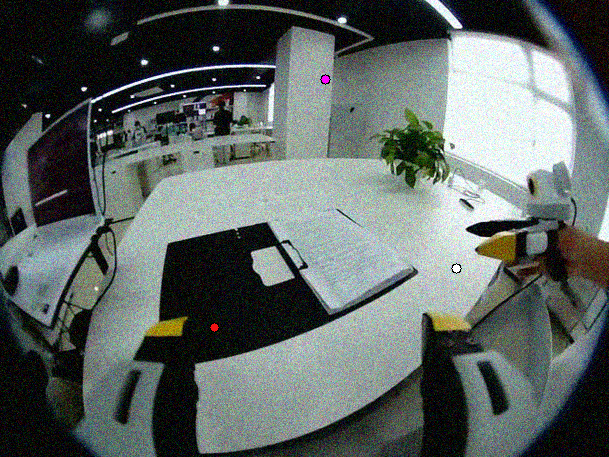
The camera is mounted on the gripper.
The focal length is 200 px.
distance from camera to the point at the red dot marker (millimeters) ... 248
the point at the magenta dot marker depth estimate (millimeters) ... 2423
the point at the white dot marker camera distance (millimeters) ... 378
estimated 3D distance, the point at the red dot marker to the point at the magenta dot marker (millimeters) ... 3270
